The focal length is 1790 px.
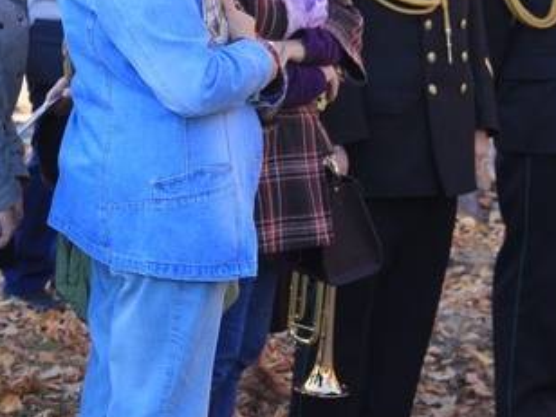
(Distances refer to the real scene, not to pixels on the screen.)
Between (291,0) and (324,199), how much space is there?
0.52 metres

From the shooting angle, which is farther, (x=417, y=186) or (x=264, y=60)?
(x=417, y=186)

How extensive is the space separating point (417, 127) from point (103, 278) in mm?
1349

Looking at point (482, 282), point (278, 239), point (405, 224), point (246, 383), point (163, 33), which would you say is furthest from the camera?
point (482, 282)

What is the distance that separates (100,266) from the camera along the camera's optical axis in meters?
3.95

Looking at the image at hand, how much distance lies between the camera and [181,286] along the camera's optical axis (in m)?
3.84

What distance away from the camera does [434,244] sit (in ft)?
17.1

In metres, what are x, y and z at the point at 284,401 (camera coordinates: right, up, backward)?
(0.02, -0.65, -6.11)

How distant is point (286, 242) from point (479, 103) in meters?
1.10

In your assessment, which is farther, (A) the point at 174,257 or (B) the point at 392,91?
(B) the point at 392,91

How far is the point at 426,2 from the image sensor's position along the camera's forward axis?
4.97 meters

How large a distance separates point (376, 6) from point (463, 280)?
122 inches

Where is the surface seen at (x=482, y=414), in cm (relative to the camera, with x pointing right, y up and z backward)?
(69, -69, -610)

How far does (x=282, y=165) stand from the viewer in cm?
440

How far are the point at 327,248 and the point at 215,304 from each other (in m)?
0.59

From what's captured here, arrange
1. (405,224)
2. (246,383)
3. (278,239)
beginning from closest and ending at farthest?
(278,239) < (405,224) < (246,383)

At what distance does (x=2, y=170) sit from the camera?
4080mm

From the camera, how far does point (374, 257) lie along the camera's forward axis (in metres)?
4.56

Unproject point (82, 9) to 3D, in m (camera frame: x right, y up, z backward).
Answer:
(-0.42, 0.42, -3.82)

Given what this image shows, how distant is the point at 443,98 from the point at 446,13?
24 cm

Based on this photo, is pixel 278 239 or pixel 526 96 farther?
pixel 526 96

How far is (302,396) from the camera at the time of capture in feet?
16.9

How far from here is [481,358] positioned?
21.9 feet
